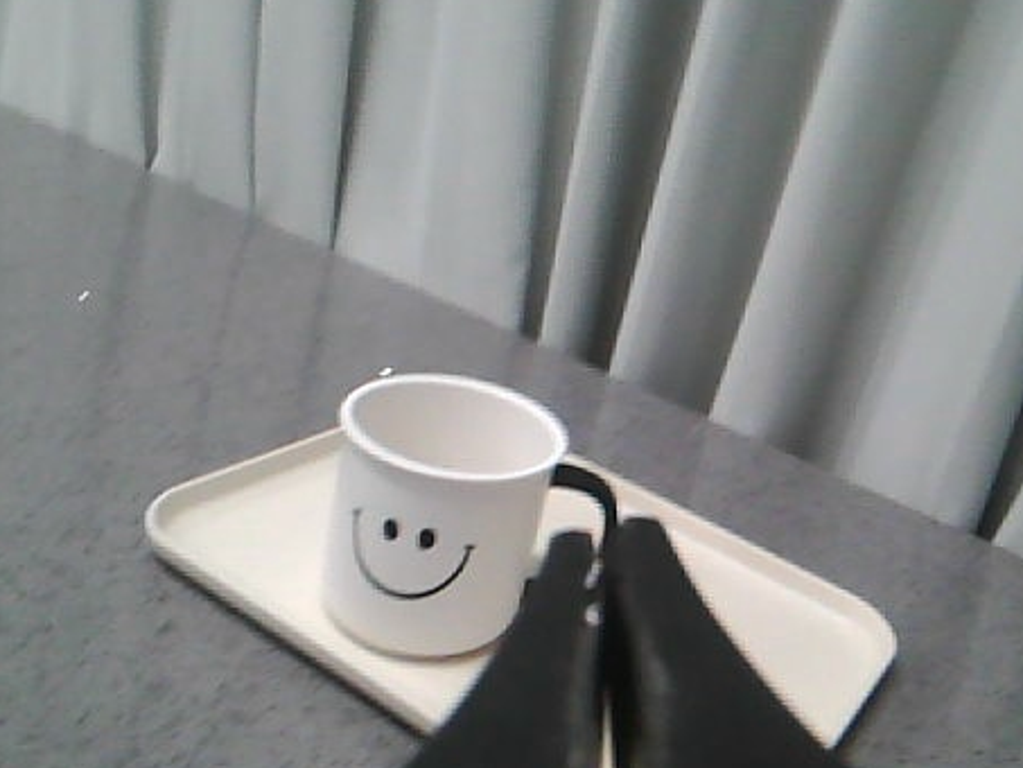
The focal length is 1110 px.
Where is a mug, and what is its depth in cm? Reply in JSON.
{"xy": [473, 520], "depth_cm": 42.8}
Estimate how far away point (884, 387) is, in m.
0.712
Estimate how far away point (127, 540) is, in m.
0.489
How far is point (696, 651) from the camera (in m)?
0.086
